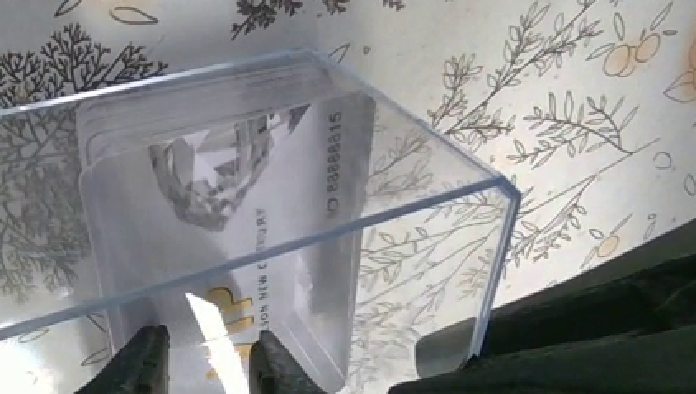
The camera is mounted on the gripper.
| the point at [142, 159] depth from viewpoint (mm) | 124 |
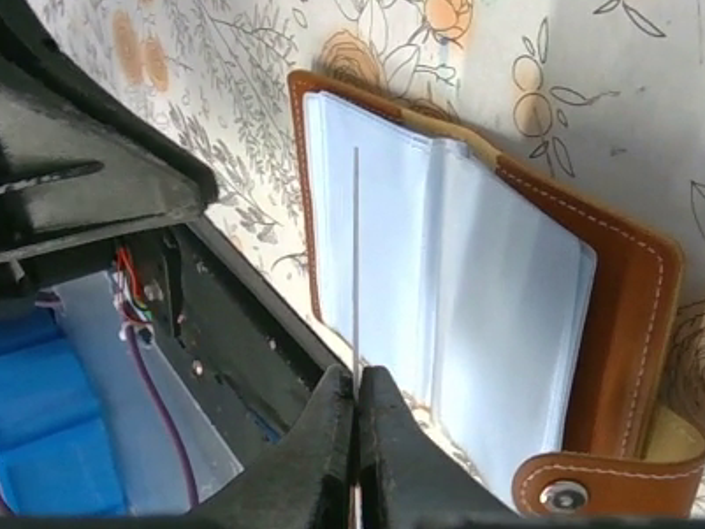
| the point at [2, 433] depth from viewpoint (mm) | 739 |
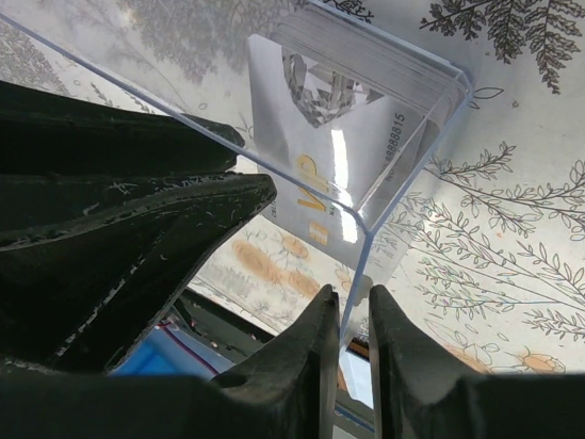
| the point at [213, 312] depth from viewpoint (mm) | 464 |
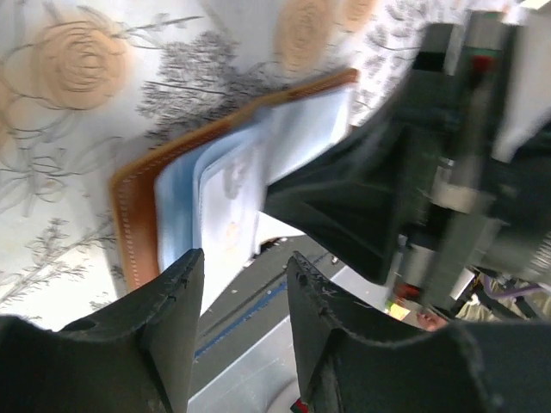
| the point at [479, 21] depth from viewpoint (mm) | 125 |
